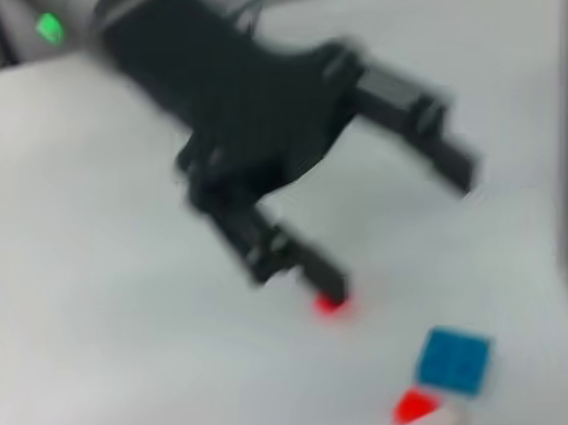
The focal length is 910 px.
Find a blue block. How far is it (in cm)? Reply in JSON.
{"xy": [451, 364], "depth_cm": 44.1}
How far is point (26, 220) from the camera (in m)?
0.579
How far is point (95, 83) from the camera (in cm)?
67.6
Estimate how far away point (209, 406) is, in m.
0.458
